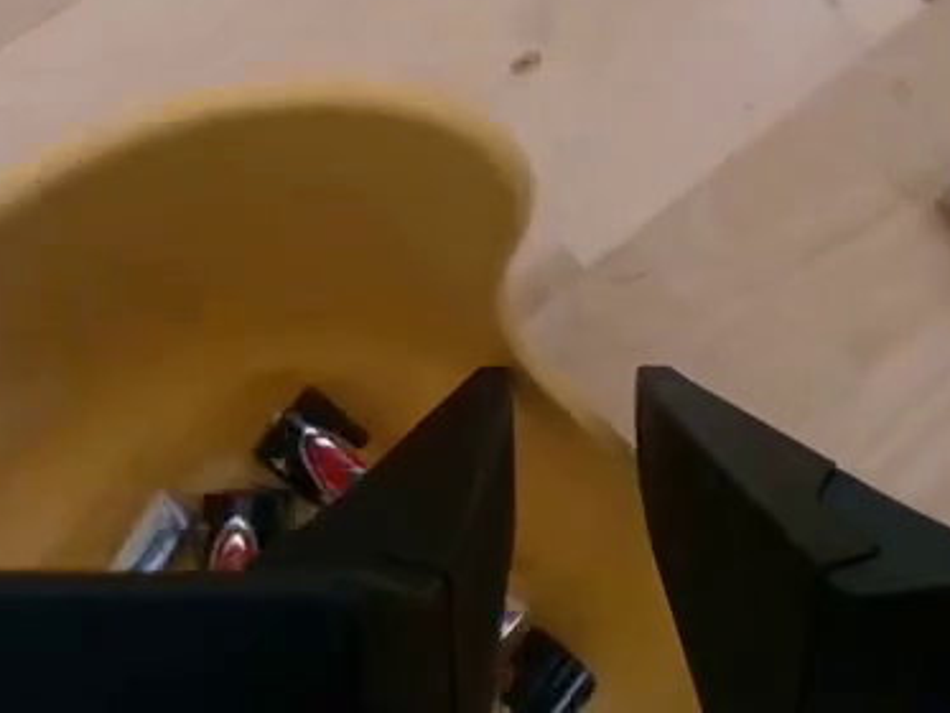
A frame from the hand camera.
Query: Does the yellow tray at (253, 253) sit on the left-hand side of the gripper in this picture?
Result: yes
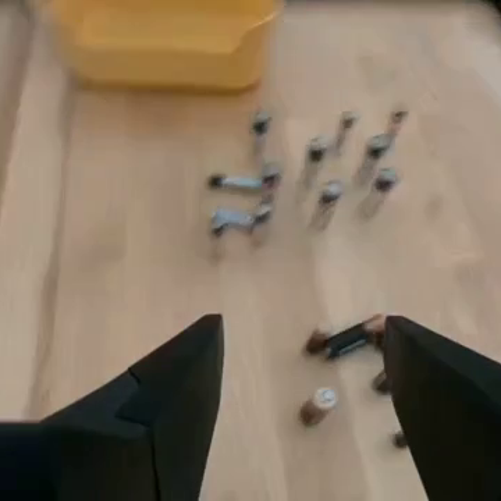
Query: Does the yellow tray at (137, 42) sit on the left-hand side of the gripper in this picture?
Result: yes
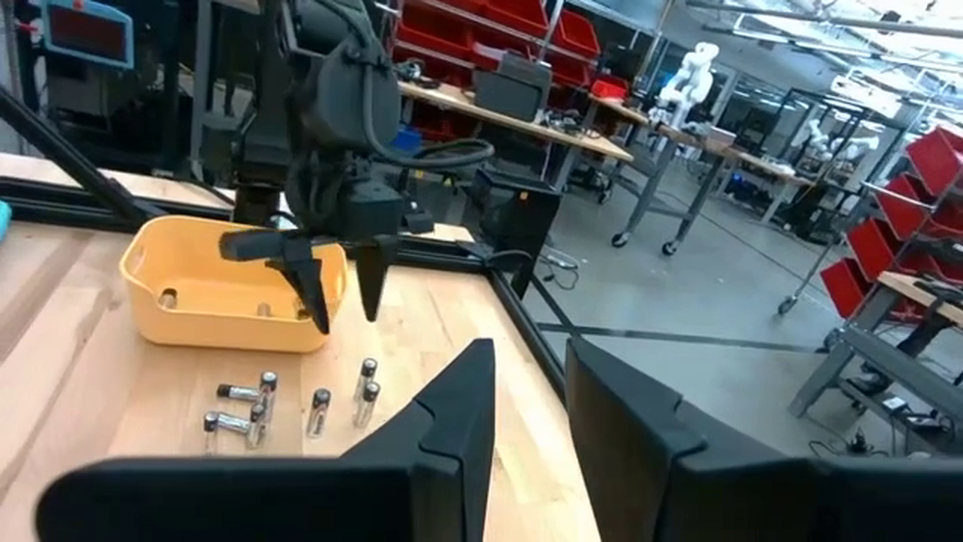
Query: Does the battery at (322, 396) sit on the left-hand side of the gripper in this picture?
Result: yes
